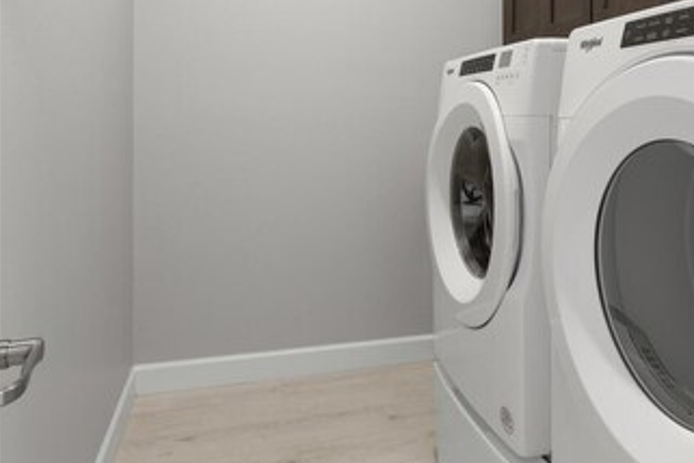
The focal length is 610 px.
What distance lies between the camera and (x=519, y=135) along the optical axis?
1171 mm

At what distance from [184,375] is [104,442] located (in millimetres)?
538

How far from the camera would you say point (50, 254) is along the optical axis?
4.12 ft

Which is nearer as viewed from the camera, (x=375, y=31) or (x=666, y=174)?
(x=666, y=174)

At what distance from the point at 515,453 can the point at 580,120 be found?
2.32ft

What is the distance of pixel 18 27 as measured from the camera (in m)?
1.03

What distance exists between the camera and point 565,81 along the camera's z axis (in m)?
0.96

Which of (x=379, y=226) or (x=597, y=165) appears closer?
(x=597, y=165)

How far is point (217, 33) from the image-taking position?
224cm

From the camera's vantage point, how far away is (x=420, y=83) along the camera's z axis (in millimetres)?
2385

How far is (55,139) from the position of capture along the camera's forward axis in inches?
50.0

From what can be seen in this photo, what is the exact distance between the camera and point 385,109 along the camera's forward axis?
93.7 inches

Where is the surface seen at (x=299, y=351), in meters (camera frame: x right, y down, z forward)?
(-0.16, 0.44, 2.44)

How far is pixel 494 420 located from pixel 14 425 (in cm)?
85

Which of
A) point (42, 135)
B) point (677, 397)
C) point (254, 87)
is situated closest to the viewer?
point (677, 397)

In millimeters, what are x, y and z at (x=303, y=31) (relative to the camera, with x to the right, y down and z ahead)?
(-156, -767, 2285)

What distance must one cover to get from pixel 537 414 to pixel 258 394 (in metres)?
1.34

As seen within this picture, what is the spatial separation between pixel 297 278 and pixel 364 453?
75 centimetres

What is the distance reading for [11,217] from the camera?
103 centimetres

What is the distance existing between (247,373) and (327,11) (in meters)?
1.39

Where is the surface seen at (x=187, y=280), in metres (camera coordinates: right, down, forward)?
(-0.56, 0.16, 2.35)

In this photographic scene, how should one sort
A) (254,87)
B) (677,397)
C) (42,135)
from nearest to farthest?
1. (677,397)
2. (42,135)
3. (254,87)

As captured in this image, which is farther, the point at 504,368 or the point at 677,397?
the point at 504,368
